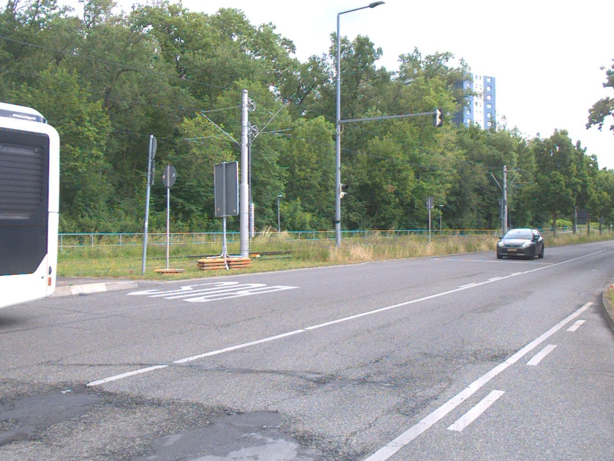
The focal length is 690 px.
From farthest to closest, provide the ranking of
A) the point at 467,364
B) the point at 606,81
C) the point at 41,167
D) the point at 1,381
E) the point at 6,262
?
the point at 606,81 → the point at 41,167 → the point at 6,262 → the point at 467,364 → the point at 1,381

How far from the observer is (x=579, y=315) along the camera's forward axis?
40.5ft

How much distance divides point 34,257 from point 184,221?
42.4 m

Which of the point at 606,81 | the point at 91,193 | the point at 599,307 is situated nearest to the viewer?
the point at 599,307

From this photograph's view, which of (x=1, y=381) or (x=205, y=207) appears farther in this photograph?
(x=205, y=207)

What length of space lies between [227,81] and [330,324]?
187ft

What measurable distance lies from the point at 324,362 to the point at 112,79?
5201cm

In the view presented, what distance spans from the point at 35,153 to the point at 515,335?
7455mm

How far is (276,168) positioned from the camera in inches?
2181

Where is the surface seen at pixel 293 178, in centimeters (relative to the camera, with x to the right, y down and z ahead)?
(-125, -446, 6226)

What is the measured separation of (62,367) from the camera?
289 inches

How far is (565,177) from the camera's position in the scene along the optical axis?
67.5 metres

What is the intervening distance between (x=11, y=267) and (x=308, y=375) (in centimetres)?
507

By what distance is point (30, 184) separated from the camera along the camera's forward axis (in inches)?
393

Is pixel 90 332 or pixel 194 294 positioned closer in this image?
pixel 90 332

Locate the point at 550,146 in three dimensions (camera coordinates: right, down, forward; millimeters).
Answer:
(23616, -7783, 67599)

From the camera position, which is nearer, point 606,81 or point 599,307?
point 599,307

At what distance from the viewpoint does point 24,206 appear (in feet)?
32.6

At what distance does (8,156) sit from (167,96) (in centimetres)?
4955

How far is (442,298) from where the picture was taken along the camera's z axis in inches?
590

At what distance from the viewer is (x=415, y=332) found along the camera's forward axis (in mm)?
10173

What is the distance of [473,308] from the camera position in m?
13.2

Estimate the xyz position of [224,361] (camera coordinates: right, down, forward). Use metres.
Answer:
(-0.94, 1.43, 7.91)
